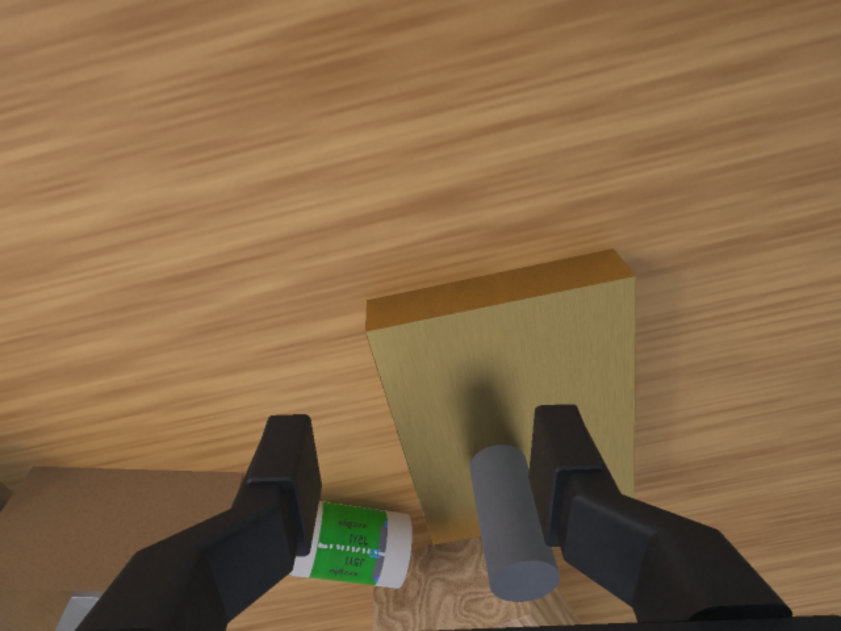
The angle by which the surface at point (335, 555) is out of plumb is 56°.
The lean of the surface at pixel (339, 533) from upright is 23°.
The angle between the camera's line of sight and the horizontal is 57°.
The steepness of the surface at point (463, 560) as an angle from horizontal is 90°.
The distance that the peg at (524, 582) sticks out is 66 mm.
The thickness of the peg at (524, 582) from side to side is 31 mm.
